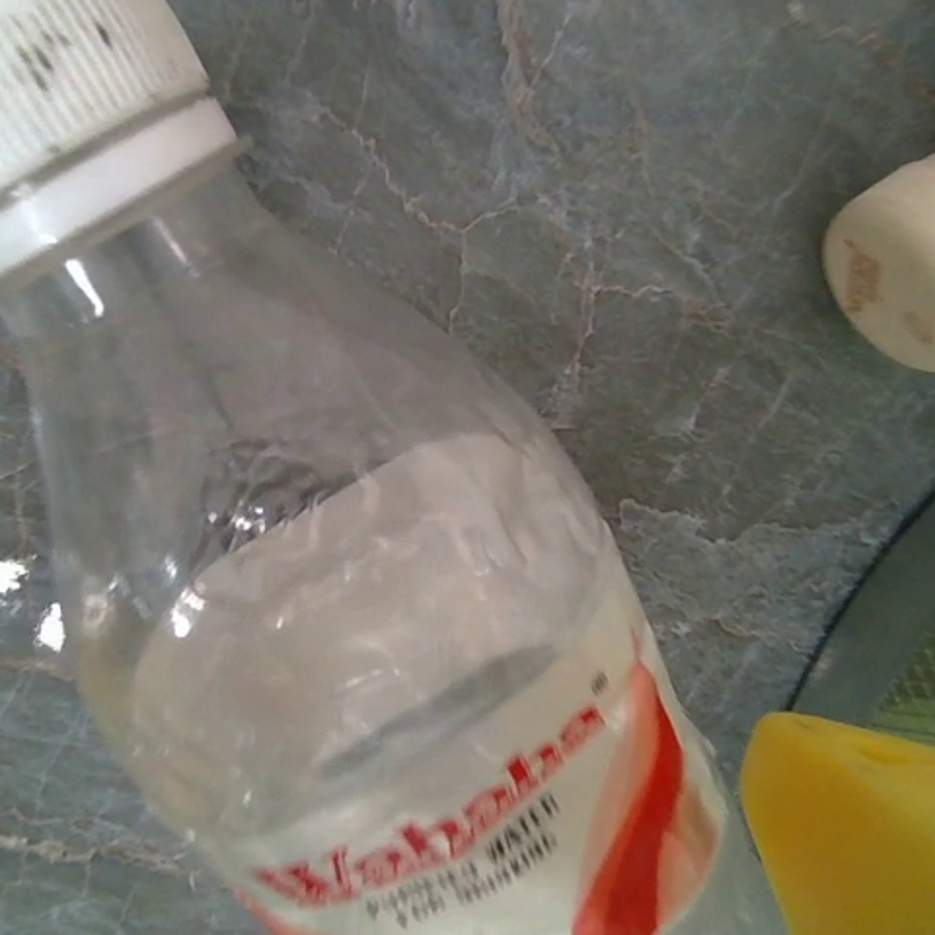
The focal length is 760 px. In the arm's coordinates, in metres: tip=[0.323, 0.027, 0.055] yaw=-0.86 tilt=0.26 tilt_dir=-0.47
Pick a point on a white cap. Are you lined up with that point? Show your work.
White cap: at (904, 242)
Where the gripper would land: (367, 747)
Gap right in the image ≈ 0.088 m
Gap up in the image ≈ 0.056 m
Image right, in the arm's axes = (cos(yaw), sin(yaw)) = (cos(-0.86), sin(-0.86)) = (0.652, -0.758)
Image up, in the arm's axes = (-sin(yaw), cos(yaw)) = (0.758, 0.652)
Move = gap right * image right + gap up * image up = 0.088 * (0.652, -0.758) + 0.056 * (0.758, 0.652) = (0.100, -0.030) m
Goal = tip + move = (0.323, 0.027) + (0.100, -0.030) = (0.423, -0.003) m
Length of the move = sqrt(0.100^2 + (-0.030)^2) = 0.104 m
Lined up (within 0.02 m)? 0.104 >= 0.02, so no
